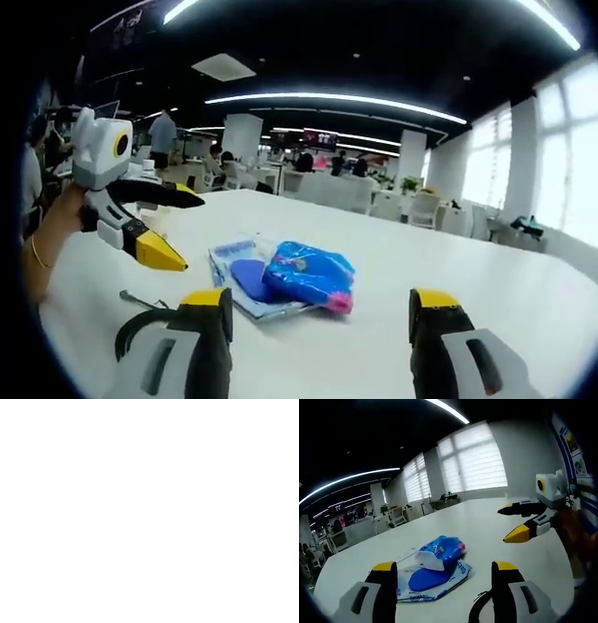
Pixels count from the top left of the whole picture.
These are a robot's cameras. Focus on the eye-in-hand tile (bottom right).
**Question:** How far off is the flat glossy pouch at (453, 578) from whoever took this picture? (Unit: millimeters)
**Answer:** 210

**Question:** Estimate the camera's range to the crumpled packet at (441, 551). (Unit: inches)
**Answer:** 10.4

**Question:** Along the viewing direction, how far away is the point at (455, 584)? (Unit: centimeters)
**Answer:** 19.2

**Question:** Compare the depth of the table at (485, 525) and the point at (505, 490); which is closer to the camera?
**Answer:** table at (485, 525)

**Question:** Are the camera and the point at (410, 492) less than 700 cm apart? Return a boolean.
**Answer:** True

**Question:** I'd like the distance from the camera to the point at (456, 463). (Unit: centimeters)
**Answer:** 229.8

